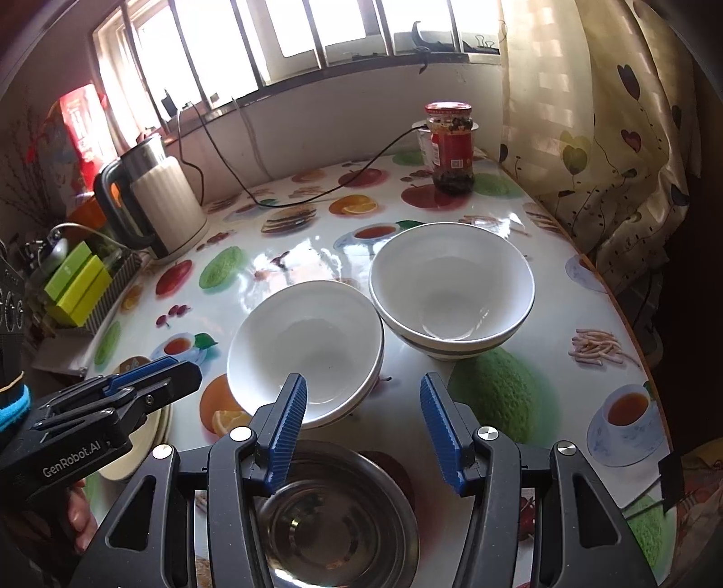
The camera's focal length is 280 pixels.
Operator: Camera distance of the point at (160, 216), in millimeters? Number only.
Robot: 381
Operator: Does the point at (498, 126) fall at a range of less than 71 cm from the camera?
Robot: Yes
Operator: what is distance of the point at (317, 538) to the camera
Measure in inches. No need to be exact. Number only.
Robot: 5
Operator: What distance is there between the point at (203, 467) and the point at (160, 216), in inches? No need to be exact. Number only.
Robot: 19
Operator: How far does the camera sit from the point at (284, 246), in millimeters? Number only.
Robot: 367
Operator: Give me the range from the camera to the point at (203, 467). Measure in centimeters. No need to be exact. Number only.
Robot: 6
